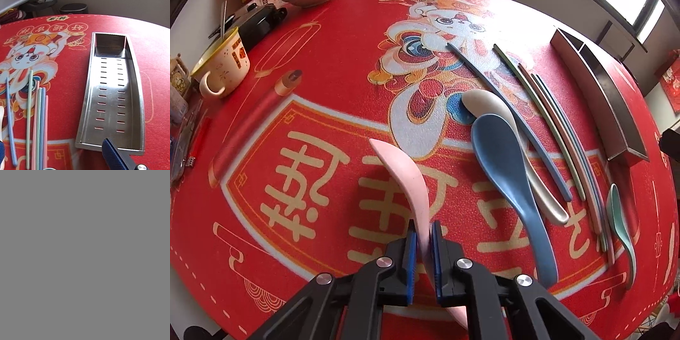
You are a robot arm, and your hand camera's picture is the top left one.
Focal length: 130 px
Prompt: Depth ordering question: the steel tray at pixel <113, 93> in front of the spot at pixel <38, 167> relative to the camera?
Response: no

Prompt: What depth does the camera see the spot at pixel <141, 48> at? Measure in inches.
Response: 13.7 inches

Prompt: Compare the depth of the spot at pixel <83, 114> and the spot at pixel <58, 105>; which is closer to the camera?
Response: the spot at pixel <83, 114>

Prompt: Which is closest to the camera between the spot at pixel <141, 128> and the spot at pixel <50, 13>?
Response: the spot at pixel <141, 128>

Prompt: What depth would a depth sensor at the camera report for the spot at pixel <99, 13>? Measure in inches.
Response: 44.4 inches

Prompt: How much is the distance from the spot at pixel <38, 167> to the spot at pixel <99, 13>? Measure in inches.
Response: 50.8 inches

